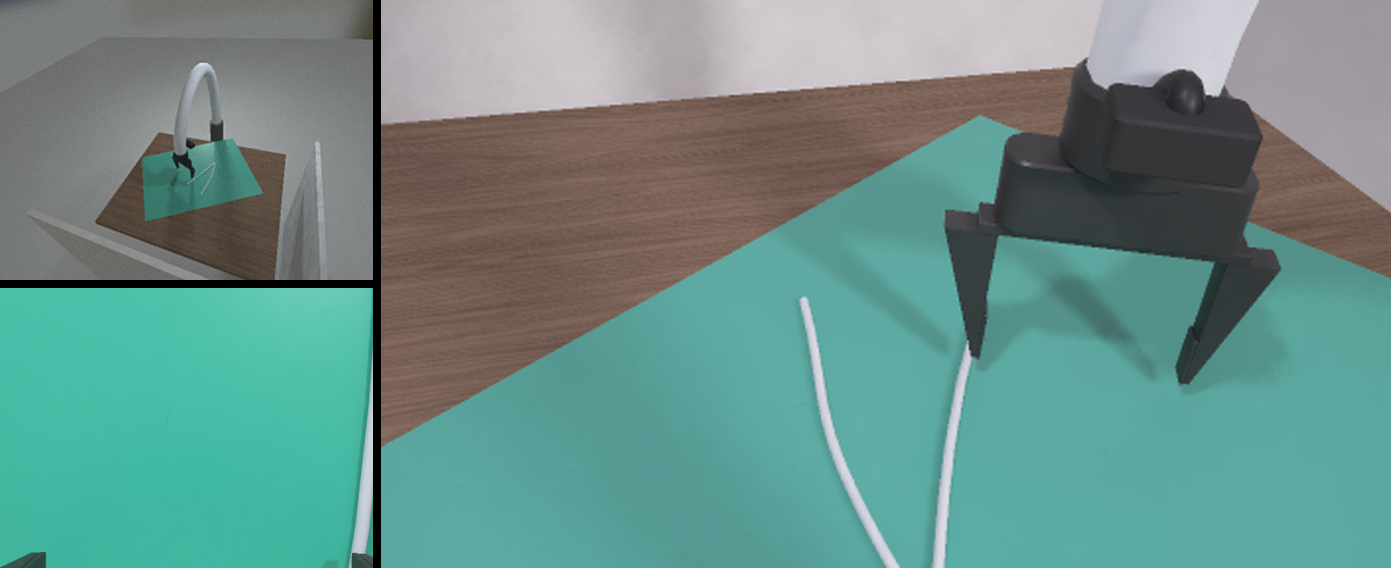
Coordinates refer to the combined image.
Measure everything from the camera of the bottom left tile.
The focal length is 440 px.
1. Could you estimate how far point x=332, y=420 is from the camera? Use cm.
16.3 cm
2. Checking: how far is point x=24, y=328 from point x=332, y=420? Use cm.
11.7 cm
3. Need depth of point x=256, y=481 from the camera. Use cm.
16.4 cm
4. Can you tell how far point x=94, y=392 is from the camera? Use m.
0.163 m
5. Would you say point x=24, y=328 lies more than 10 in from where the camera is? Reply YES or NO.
NO
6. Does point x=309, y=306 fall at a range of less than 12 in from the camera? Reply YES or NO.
YES
